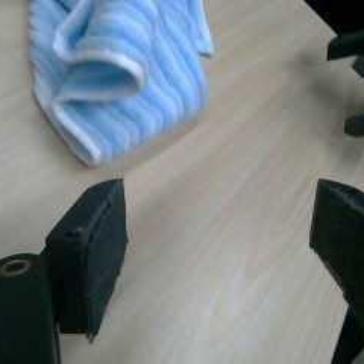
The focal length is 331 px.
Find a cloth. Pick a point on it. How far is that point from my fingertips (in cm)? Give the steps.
Where the fingertips would meet: at (219, 203), depth ≈ 11.4 cm
Cloth: at (117, 72), depth ≈ 15.1 cm
Forward = object depth − fingertip depth = 15.1 − 11.4 = 3.7 cm
Right of the fingertips ≈ -4.3 cm
Down from the fingertips ≈ -5.8 cm
Distance = √(forward² + right² + down²) = √(3.7² + (-4.3)² + (-5.8)²) = 8.1 cm
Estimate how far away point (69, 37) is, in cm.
16.0
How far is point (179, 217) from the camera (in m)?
0.185
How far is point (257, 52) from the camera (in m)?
0.304
